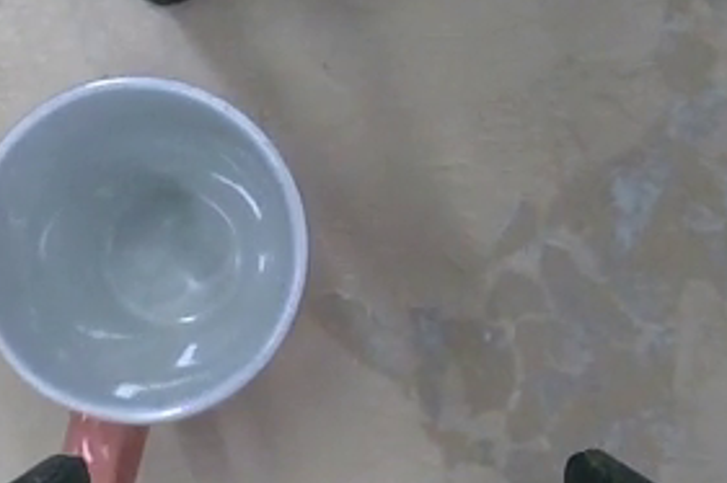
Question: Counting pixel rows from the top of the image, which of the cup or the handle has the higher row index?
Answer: the handle

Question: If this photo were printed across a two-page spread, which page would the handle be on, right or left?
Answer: left

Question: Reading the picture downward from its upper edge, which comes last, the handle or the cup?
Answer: the handle

